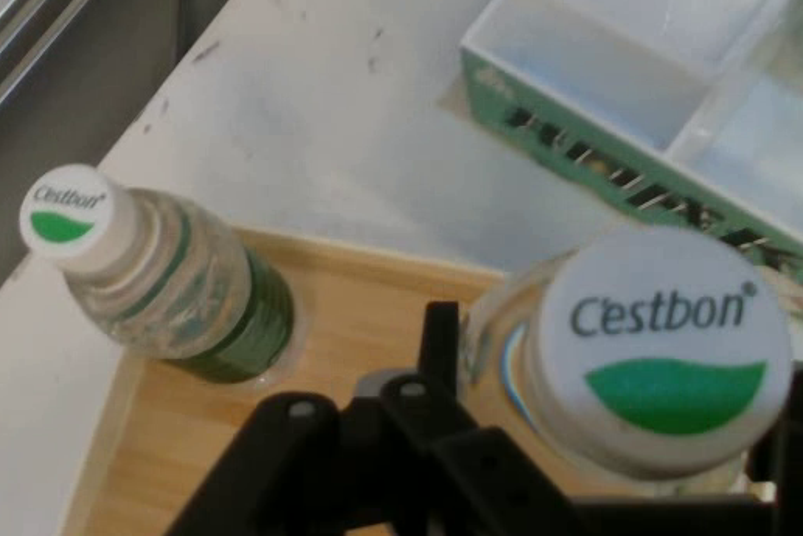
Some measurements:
How far should the jaws open to grab the bottle at <168, 281>? Give it in metres. Reply in plain English. Answer: The breadth of the bottle at <168, 281> is about 0.055 m.
Looking at this photo, what's the depth of the bottle at <168, 281>? Give it in metres. Reply in plain English. Answer: The photo places the bottle at <168, 281> at a depth of 0.325 m.
